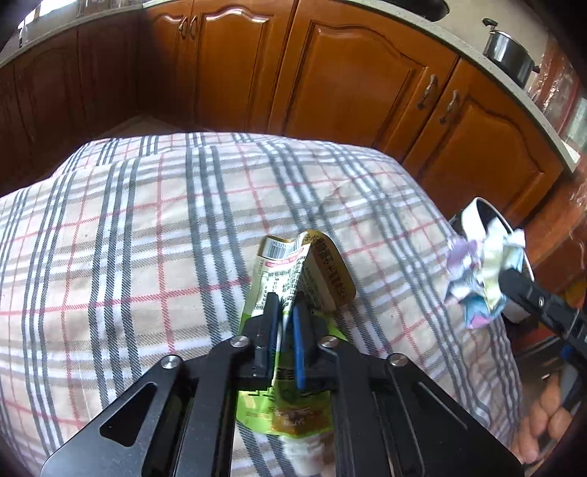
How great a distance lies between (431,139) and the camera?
0.48m

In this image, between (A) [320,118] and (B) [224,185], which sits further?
(A) [320,118]

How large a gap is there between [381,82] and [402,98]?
0.07 m

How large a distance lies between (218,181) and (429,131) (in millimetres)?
582

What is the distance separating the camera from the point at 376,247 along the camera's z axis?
180 mm

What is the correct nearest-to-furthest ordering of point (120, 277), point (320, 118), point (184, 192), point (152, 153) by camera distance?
point (120, 277) < point (184, 192) < point (152, 153) < point (320, 118)

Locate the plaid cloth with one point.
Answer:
(147, 239)

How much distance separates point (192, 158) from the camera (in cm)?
18.9

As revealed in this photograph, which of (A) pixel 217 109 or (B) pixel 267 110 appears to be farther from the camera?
(A) pixel 217 109

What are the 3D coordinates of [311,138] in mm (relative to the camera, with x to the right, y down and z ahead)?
(92, -334, 686)

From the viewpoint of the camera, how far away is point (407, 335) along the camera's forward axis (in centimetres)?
14.0

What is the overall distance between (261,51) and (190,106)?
45.7 cm

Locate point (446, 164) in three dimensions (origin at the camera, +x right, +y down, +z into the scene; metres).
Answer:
(0.462, -0.217, 0.493)

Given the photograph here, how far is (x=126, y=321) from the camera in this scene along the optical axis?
0.10 metres

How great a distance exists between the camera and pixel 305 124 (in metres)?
0.66

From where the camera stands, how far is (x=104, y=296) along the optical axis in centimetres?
10.9

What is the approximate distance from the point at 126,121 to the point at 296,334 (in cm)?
147.2

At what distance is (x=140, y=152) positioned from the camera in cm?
28.0
